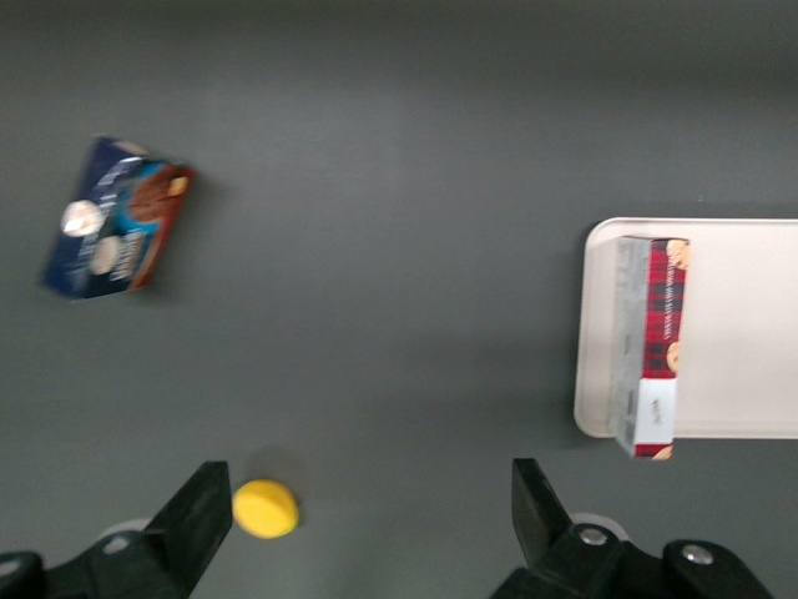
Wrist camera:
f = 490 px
<question>wondering how long the dark blue cookie box near (116, 216) is</question>
<answer>Somewhere around 164 mm.</answer>
<question>For this image, determine the depth of the pale pinkish tray.</question>
<answer>570 mm or so.</answer>
<question>From the camera, how far is the dark blue cookie box near (116, 216)?</question>
<answer>I'd estimate 484 mm.</answer>
<question>The red cookie box near (655, 343) is how far from the camera?</question>
<answer>About 476 mm.</answer>
